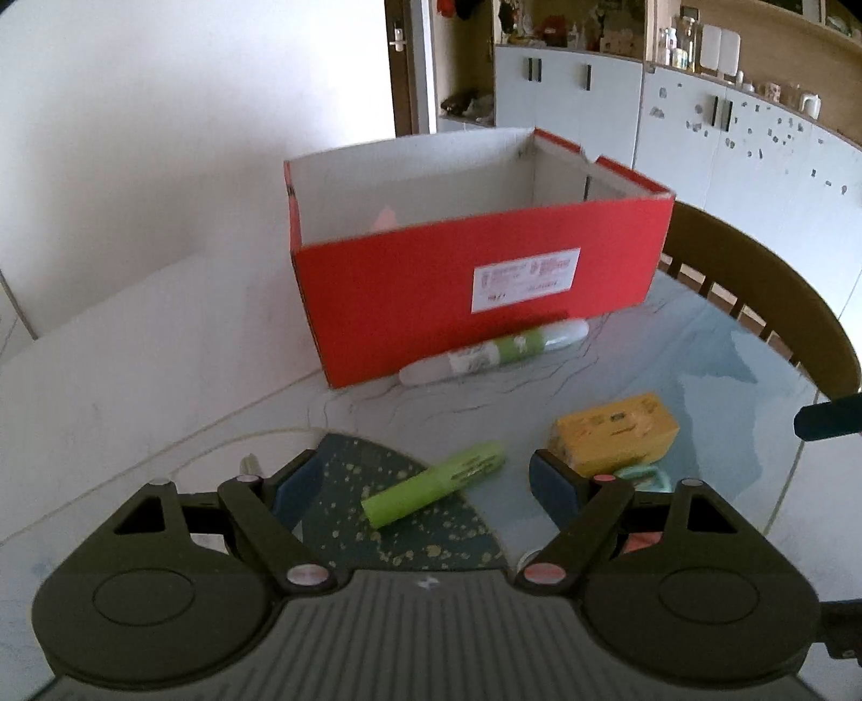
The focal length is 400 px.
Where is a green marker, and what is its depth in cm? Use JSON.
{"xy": [434, 491], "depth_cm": 19.3}
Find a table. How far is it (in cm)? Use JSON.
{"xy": [162, 345], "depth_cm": 30.7}
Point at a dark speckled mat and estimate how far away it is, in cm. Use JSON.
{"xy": [431, 540], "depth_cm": 18.4}
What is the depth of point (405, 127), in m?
2.625
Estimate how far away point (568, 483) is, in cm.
10.4
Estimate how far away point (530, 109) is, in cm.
186.5
